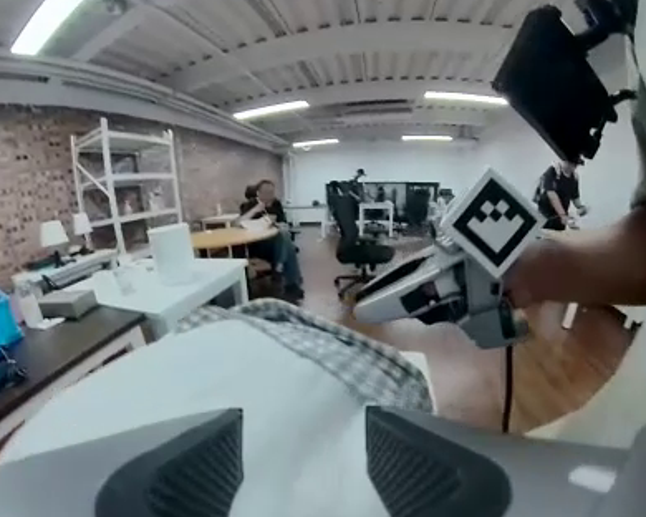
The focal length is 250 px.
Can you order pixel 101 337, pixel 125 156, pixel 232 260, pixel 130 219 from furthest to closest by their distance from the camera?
pixel 125 156 → pixel 130 219 → pixel 232 260 → pixel 101 337

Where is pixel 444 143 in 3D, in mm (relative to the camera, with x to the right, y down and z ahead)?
(3008, -2870, 5786)

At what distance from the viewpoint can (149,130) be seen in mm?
2921

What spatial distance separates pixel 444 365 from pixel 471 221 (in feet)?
5.67

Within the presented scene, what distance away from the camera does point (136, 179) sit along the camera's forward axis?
225.0 centimetres

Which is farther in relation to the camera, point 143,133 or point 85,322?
point 143,133

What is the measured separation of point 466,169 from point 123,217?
6.98 m

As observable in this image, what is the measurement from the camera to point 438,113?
5.20m

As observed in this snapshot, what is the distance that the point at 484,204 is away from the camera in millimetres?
182

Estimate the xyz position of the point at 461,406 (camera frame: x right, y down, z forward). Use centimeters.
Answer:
(80.9, 81.8, 120.1)

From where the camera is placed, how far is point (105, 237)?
2.29m

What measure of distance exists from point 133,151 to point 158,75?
1.22 meters

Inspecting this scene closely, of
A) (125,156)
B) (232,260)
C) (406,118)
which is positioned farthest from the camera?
(406,118)

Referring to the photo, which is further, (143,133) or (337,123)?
(337,123)

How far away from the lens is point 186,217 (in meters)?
3.73

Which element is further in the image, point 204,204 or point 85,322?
point 204,204

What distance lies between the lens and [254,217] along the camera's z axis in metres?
2.59

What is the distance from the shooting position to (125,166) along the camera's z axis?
2.58m

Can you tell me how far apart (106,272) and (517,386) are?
227.3 cm

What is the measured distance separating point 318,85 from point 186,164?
2.67m

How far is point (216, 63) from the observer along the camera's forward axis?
2.71 m

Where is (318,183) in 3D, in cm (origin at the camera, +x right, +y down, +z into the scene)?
(-8.9, -190.0, 626.1)

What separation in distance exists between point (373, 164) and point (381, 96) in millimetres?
2078
